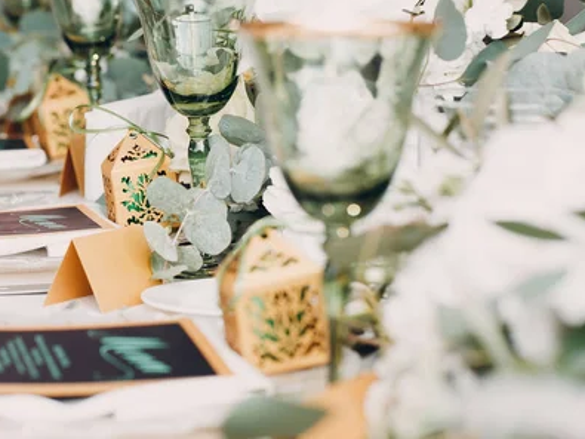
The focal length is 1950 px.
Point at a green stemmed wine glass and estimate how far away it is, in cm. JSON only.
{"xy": [338, 123], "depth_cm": 95.1}
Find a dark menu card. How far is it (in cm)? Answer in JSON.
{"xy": [14, 355], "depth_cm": 102.3}
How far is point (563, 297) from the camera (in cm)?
81.4
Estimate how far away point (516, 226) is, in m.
0.848
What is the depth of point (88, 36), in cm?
153.1
